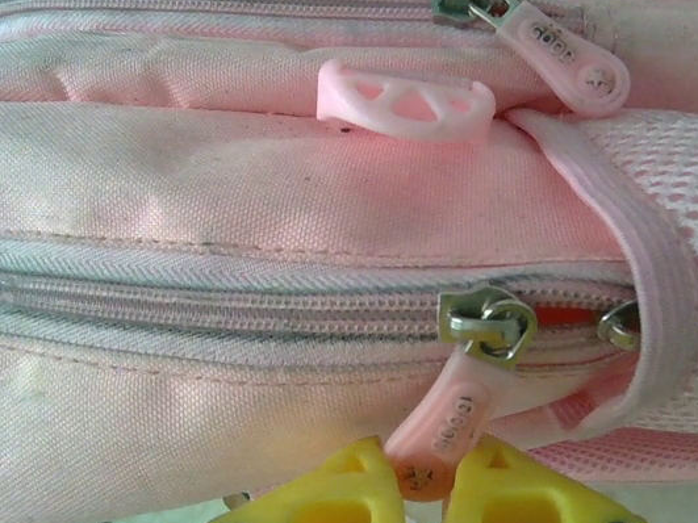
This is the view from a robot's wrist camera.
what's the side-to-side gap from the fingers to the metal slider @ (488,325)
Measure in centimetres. right by 1.2
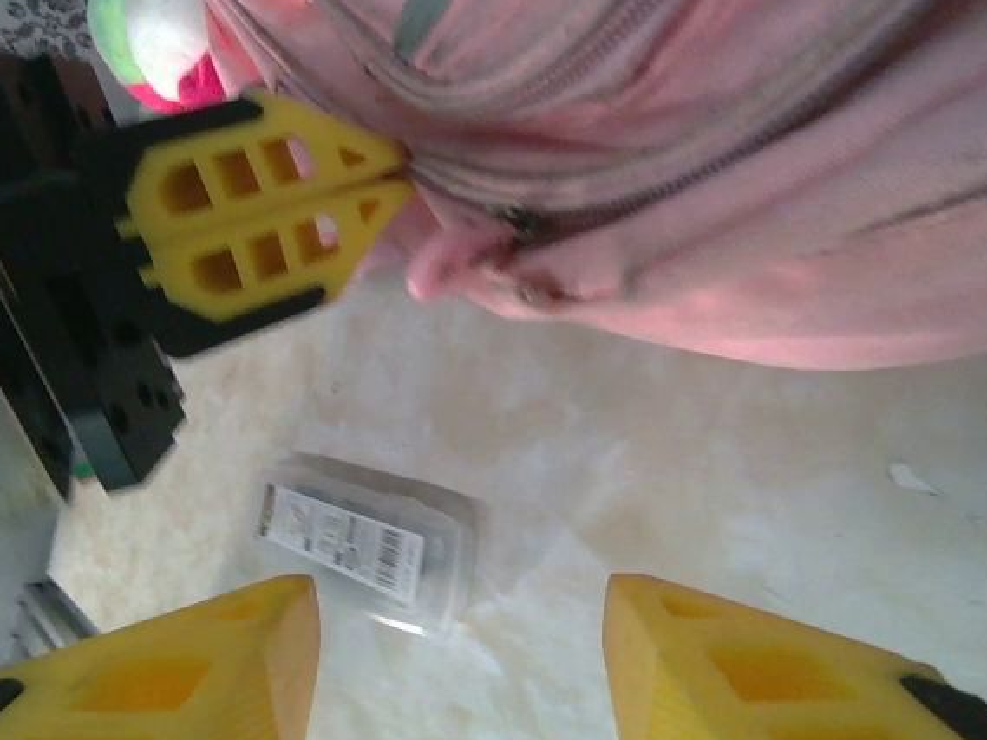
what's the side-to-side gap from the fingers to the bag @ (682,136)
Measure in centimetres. right by 4.0
